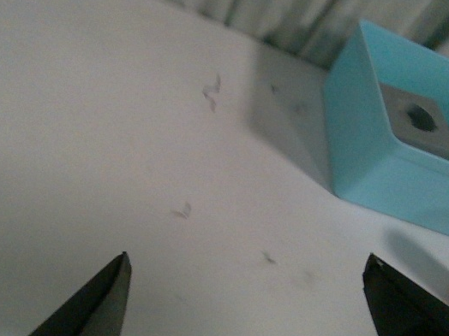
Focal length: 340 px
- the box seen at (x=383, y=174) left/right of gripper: right
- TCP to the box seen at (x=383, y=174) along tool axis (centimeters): 23.4
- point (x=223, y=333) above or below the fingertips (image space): below
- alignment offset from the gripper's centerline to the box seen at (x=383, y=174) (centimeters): right by 17.3, then down by 9.7
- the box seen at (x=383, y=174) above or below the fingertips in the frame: above
